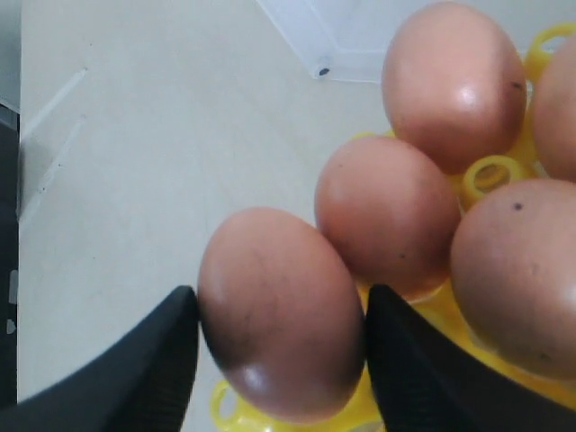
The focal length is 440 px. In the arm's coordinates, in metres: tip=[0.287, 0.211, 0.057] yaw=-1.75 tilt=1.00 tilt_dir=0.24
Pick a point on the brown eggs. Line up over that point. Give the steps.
Brown eggs: at (388, 211)
Spot straight below the gripper: (284, 316)
Error right in the image ≈ 0.031 m
Error up in the image ≈ 0.025 m
Image right, in the arm's axes = (cos(yaw), sin(yaw)) = (cos(-1.75), sin(-1.75)) = (-0.178, -0.984)
Image up, in the arm's axes = (-sin(yaw), cos(yaw)) = (0.984, -0.178)
Move = error right * image right + error up * image up = 0.031 * (-0.178, -0.984) + 0.025 * (0.984, -0.178) = (0.019, -0.035) m
New position = tip + move = (0.287, 0.211) + (0.019, -0.035) = (0.306, 0.176) m
Distance to move = sqrt(0.019^2 + (-0.035)^2) = 0.040 m
Lined up before the move (within 0.02 m)? 0.040 >= 0.02, so no
